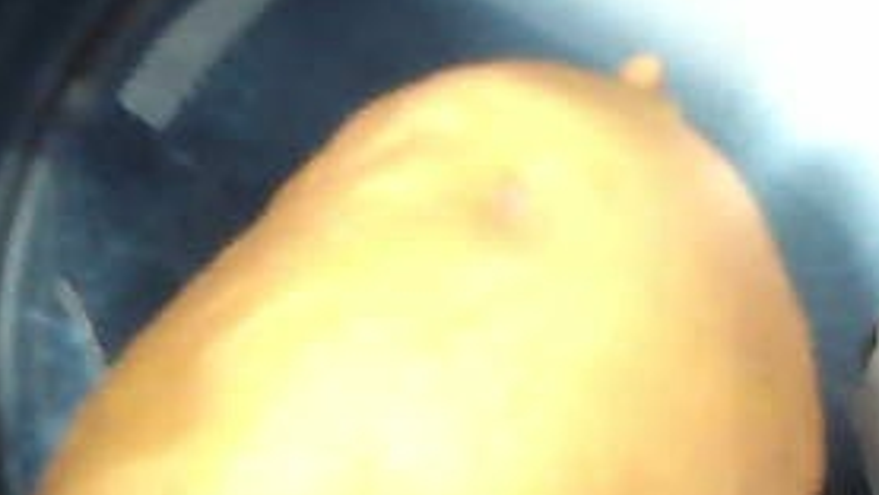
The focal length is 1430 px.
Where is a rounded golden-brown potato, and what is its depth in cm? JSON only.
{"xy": [455, 468], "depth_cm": 9.8}
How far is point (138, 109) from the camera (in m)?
0.192
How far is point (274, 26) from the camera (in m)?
0.193
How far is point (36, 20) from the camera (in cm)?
18.4
